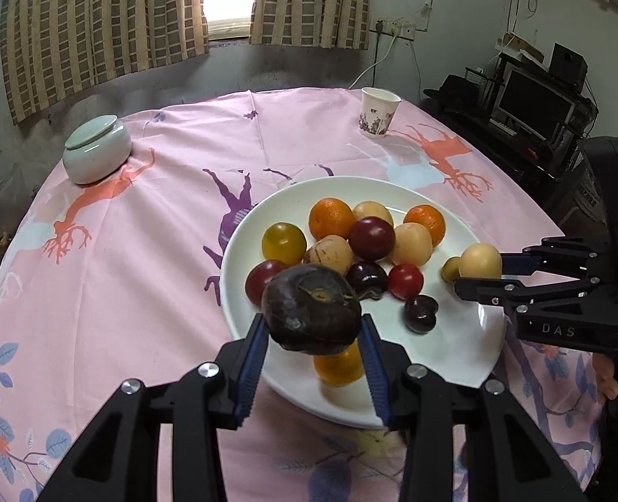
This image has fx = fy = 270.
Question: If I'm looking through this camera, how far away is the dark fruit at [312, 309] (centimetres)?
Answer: 10.2

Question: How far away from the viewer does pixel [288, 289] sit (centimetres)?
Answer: 10.8

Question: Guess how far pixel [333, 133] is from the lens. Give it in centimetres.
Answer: 44.4

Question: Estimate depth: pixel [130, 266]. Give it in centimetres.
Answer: 23.4

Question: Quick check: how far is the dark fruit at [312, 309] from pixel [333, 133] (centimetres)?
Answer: 41.5

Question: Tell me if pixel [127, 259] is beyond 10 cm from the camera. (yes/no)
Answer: Yes

